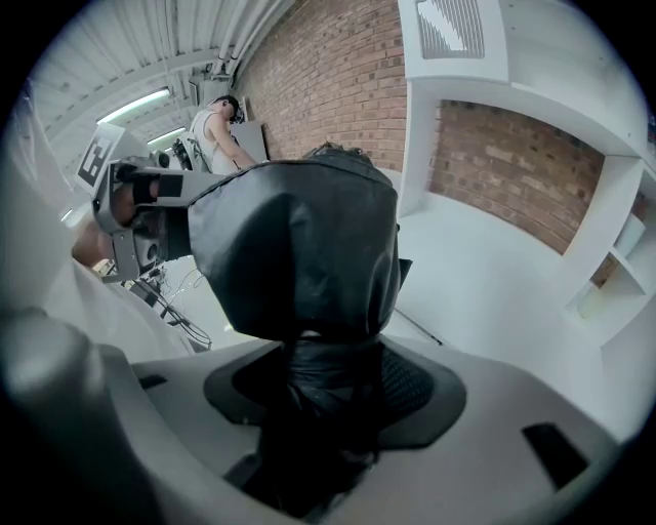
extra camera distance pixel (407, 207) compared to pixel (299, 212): 21.2 inches
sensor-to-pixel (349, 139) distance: 35.4 inches
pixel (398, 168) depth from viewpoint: 30.0 inches
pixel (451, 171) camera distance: 21.9 inches
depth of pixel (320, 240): 2.8 inches
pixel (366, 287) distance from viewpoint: 3.2 inches
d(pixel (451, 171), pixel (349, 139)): 27.2 inches
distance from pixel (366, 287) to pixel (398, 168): 37.2 inches
